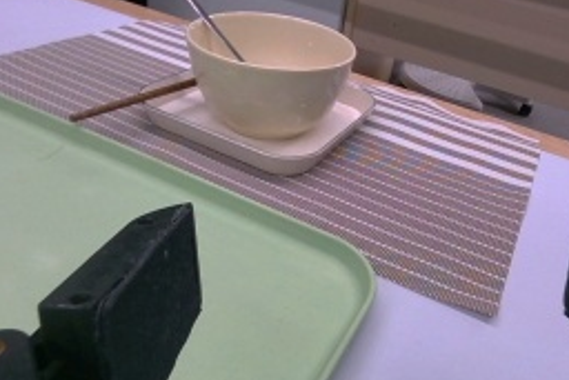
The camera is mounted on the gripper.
the striped placemat z-depth ... 340 millimeters
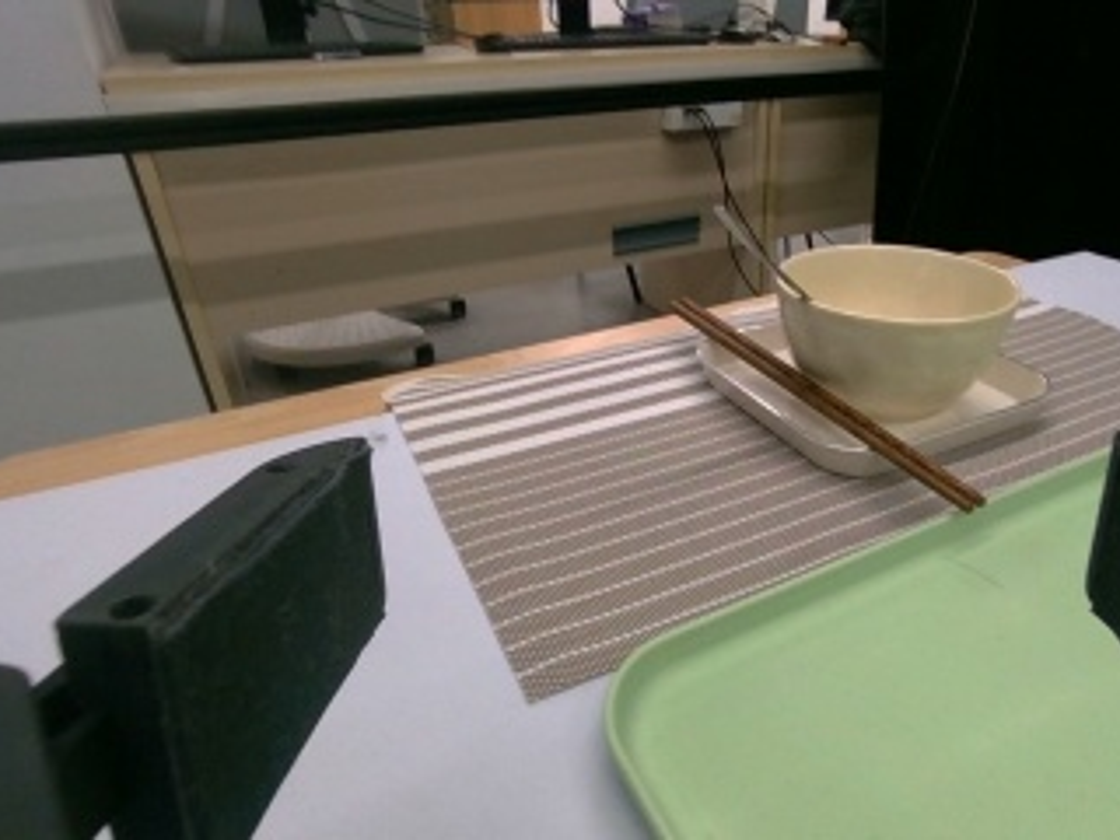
the chopstick z-depth ... 420 millimeters
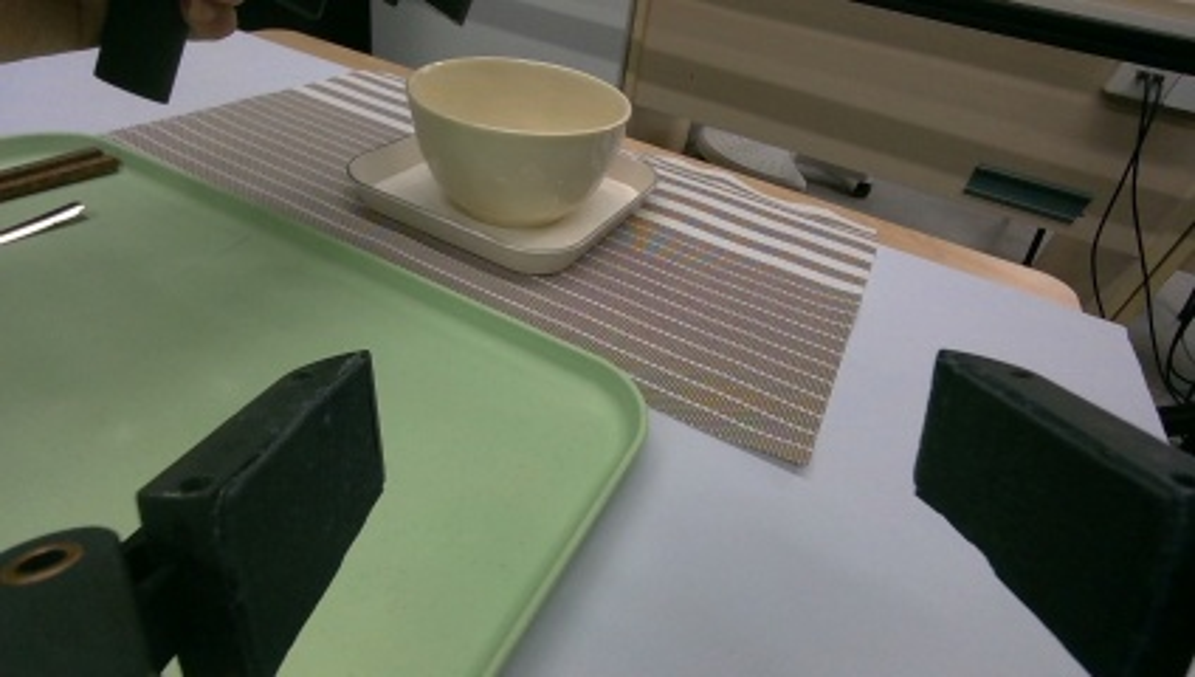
the striped placemat z-depth ... 324 millimeters
